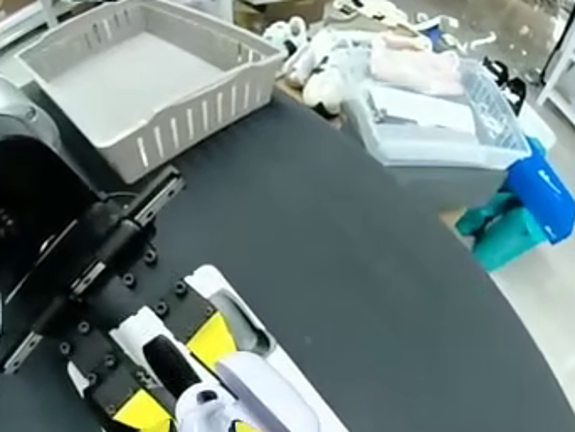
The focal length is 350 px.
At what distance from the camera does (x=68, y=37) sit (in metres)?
0.450

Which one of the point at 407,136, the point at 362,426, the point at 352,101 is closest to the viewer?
the point at 362,426

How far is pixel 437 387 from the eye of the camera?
279 millimetres

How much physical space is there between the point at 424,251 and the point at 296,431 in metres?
0.298

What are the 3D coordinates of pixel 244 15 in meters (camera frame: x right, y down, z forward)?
(-0.138, -0.941, 1.463)

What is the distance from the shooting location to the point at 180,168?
377 millimetres

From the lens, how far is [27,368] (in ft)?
0.770

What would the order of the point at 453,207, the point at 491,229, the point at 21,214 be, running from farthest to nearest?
the point at 491,229 > the point at 453,207 > the point at 21,214

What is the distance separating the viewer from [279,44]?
843 millimetres

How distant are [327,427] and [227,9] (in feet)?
4.990

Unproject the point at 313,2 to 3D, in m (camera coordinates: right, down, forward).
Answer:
(0.177, -0.995, 1.439)

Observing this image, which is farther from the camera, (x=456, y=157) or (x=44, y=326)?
(x=456, y=157)

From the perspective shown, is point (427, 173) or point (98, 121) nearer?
point (98, 121)

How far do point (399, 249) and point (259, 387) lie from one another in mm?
278

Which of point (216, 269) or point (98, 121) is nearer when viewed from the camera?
point (216, 269)

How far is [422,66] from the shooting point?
81.0 centimetres

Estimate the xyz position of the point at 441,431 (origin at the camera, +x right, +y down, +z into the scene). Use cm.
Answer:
(15.2, 17.9, 25.7)

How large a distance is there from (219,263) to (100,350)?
0.192 meters

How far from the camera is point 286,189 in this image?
375 mm

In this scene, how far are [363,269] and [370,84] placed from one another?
1.927 feet

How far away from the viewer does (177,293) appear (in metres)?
0.138

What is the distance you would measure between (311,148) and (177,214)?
0.174 m

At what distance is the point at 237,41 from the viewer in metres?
0.431
